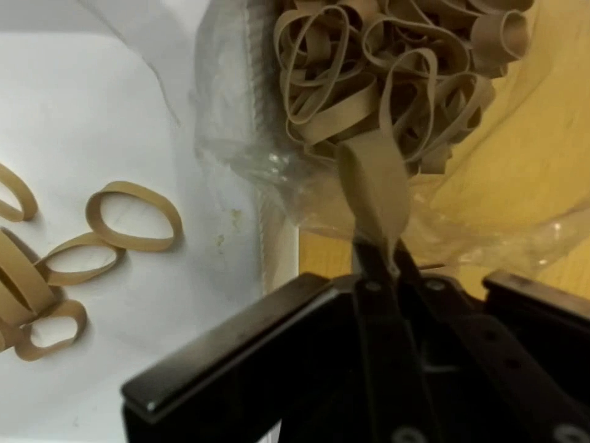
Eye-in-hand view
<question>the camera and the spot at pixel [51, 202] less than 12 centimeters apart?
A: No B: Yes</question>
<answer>A</answer>
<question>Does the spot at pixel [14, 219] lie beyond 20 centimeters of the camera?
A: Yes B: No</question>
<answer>A</answer>
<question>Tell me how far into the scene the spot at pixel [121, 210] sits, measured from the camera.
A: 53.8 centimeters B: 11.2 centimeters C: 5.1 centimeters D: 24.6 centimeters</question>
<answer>D</answer>
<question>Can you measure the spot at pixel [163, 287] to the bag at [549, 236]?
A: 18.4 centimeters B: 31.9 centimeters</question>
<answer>B</answer>
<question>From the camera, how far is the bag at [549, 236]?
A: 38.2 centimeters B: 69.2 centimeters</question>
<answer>A</answer>
